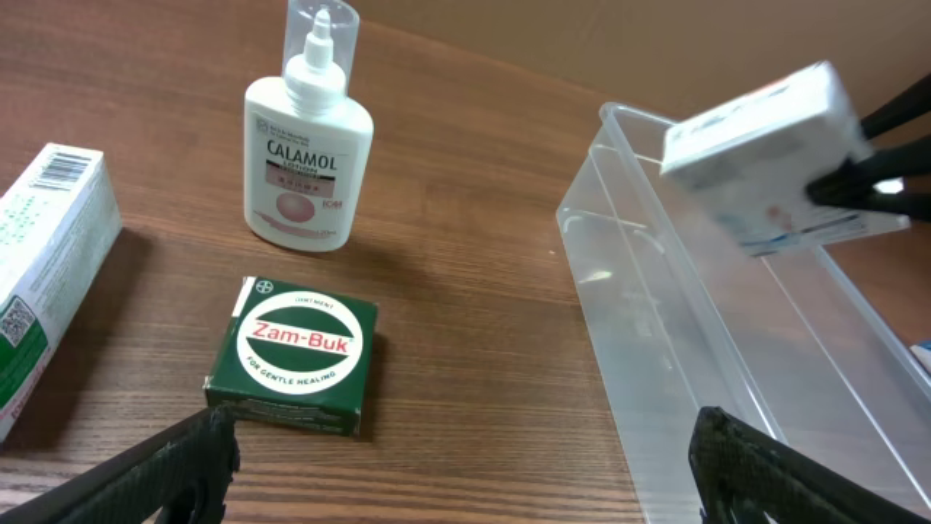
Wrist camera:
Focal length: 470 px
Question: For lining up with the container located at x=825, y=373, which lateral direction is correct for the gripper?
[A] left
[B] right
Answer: B

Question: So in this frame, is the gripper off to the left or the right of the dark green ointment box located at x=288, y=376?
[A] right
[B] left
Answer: A

